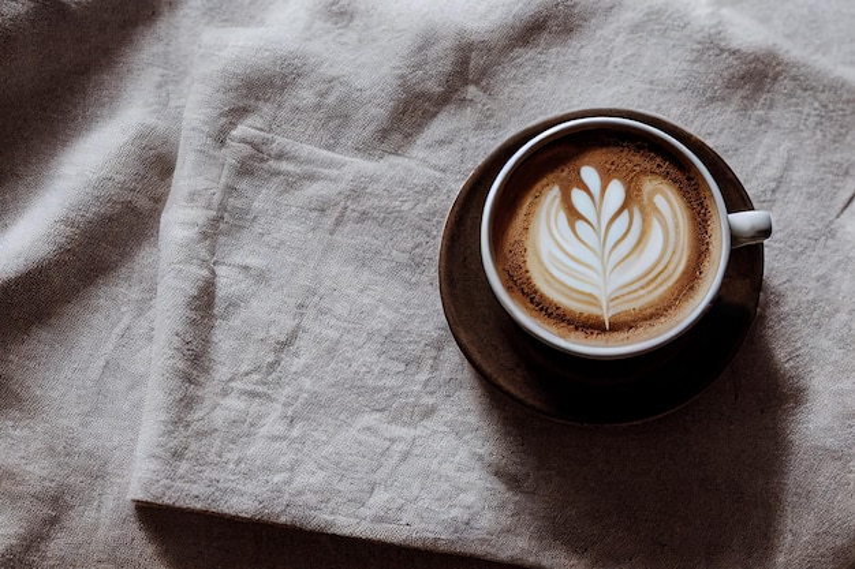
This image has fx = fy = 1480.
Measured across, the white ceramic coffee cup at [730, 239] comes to 10.1 centimetres.
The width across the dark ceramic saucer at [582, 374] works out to 13.7 centimetres.
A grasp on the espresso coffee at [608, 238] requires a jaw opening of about 9.1 centimetres.
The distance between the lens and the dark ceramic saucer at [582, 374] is 64.9 centimetres.
